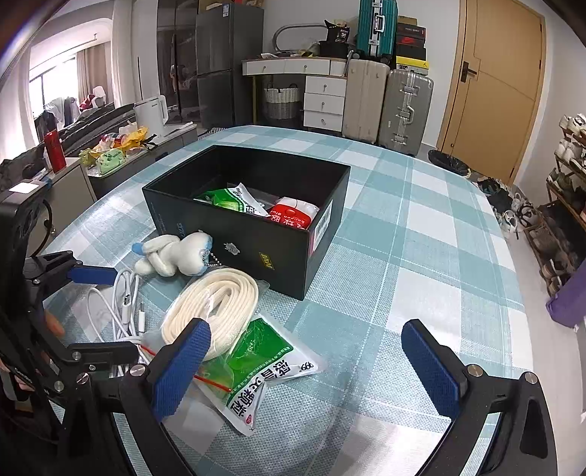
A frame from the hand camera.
Checking the table at (428, 237) against the black cardboard box at (257, 237), the one with less depth is the black cardboard box.
Seen from the camera, the green sachet at (265, 358) lies at a depth of 13.8 centimeters.
The distance from the camera to the spot at pixel (426, 343) comes out to 7.7 centimeters.
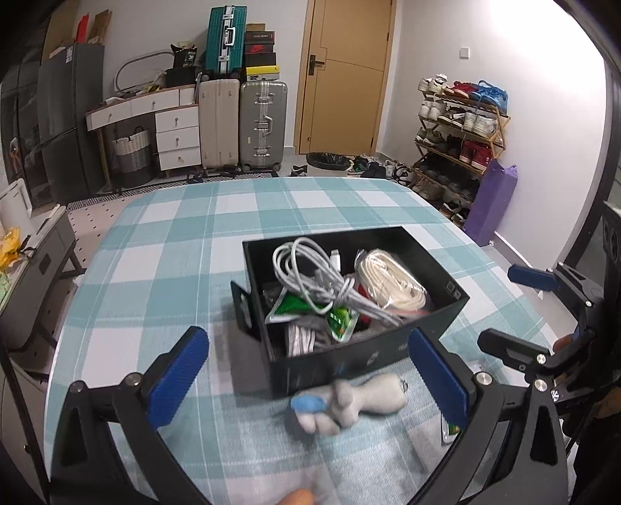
Checking the shoe rack at (458, 128) against the black box at (349, 361), the one with less depth is the black box.
Seen from the camera, the spot at pixel (130, 125) lies at a depth of 142.0 centimeters.
The distance from the camera to the purple bag at (493, 202) comes out to 103.5 centimeters.
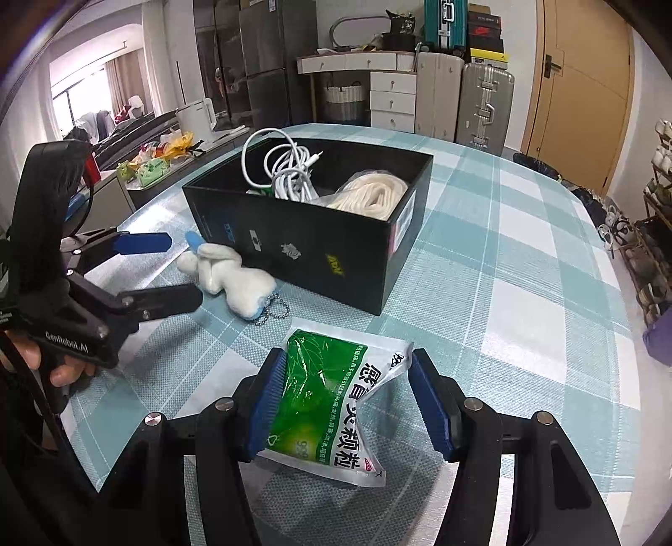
Checking the round table at (504, 294) against the black box at (318, 256), the one with less depth is the black box.
Seen from the camera, the spot at pixel (229, 170) lies at a depth of 20.7 centimeters.
The distance from the camera to the spot at pixel (180, 426) comes out to 6.4 centimeters.
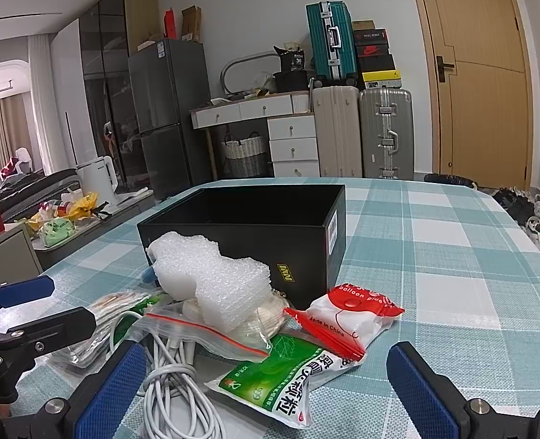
Checking the foam at (215, 281) against the red-and-white packet at (349, 314), the one with less depth is the foam.
Seen from the camera, the green packet at (282, 383) lies at a depth of 14.1 centimeters.
The distance from the camera to the box at (253, 229) comes out to 21.7 centimeters.
